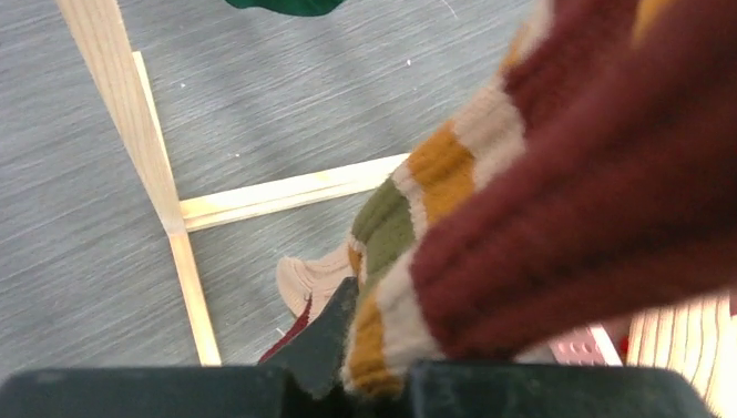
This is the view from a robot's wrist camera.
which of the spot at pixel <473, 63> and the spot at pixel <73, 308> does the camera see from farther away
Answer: spot at pixel <473, 63>
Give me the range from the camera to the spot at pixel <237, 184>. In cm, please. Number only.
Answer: 37.9
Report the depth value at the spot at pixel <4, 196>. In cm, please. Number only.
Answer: 33.4
